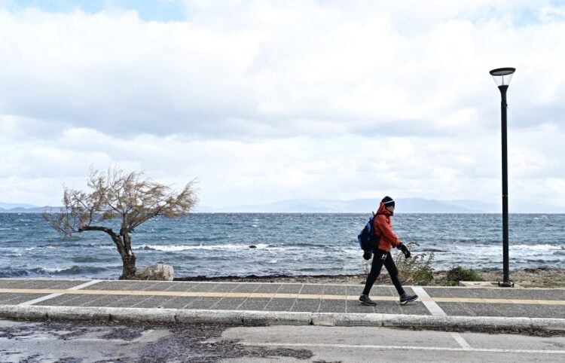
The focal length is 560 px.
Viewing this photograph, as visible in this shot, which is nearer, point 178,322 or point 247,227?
point 178,322

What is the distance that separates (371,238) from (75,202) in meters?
9.96

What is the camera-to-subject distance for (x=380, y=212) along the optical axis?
8.58 m

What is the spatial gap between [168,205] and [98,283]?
16.7ft

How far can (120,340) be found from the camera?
6945 mm

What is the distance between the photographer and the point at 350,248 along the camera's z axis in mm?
40062

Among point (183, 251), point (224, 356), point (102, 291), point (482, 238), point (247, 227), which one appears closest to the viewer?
point (224, 356)

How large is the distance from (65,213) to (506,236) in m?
11.4

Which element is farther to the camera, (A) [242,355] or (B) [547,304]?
(B) [547,304]

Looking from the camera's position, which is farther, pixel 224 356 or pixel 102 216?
pixel 102 216

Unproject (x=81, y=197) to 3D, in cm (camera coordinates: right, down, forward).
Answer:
(-555, 45, 1561)

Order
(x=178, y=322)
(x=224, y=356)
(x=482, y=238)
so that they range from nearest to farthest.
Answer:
(x=224, y=356), (x=178, y=322), (x=482, y=238)

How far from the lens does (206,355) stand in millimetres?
6219

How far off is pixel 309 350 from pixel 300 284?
15.8 ft

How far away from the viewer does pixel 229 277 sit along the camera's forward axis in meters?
21.0

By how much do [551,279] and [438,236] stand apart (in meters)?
41.6

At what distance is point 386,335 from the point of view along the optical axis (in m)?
7.23

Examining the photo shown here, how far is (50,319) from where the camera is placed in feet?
27.0

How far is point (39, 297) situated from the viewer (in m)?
9.35

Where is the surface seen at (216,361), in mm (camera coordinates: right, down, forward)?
(-699, 1906, 5988)

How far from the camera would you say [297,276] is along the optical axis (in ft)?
74.8

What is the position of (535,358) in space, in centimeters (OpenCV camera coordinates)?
(273, 192, 609)

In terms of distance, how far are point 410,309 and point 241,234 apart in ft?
177
